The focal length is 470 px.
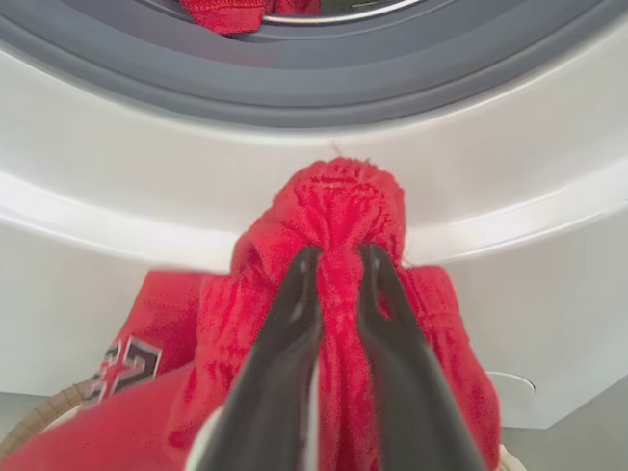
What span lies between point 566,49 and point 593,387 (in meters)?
0.29

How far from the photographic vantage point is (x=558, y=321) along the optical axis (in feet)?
0.91

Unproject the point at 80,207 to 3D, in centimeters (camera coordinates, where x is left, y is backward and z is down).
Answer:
(11.3, -23.2, -1.3)

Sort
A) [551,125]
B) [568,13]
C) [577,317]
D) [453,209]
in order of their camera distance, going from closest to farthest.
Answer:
[568,13] < [551,125] < [453,209] < [577,317]

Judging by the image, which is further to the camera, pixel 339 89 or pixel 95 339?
pixel 95 339

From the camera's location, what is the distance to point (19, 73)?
7.19 inches

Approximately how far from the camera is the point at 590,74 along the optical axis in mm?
171

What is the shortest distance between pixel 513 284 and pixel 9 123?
25.3cm

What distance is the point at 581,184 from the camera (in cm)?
19.9

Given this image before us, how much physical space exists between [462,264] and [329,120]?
10.2 centimetres

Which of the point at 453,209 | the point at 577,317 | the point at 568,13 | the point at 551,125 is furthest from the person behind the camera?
the point at 577,317

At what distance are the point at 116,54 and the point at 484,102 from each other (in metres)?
0.15

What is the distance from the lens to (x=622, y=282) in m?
0.24

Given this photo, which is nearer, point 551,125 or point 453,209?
point 551,125

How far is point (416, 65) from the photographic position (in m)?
0.17

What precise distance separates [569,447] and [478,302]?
0.28m

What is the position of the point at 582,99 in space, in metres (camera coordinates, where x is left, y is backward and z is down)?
(-0.108, -0.178, -0.054)

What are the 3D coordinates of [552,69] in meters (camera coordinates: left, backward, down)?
(-0.092, -0.171, -0.064)

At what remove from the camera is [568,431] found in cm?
44.3

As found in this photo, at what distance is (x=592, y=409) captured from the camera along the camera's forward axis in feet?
1.50

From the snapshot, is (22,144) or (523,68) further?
(22,144)

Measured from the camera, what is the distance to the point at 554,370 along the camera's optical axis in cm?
33.0

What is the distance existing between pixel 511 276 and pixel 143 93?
0.20m
